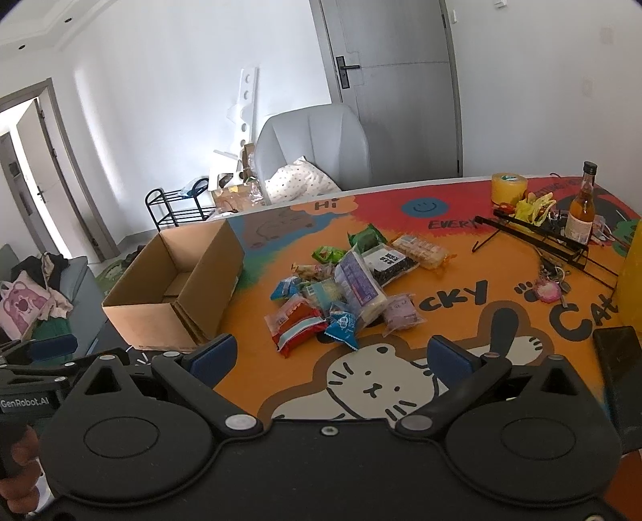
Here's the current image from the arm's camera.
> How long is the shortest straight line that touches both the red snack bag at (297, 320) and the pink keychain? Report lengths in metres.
0.29
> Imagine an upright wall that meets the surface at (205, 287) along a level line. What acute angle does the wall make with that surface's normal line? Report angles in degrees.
85
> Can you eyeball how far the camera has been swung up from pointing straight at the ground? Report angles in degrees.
55
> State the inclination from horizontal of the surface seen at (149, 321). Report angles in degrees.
87
